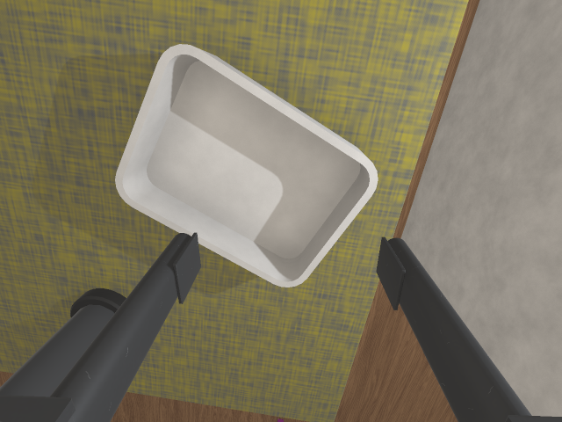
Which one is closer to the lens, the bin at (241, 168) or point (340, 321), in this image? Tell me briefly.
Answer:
The bin at (241, 168) is closer.
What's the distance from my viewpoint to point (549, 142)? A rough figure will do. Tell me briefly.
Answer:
54 centimeters, roughly.
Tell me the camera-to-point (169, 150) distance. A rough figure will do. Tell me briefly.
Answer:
I'd say 33 centimeters.
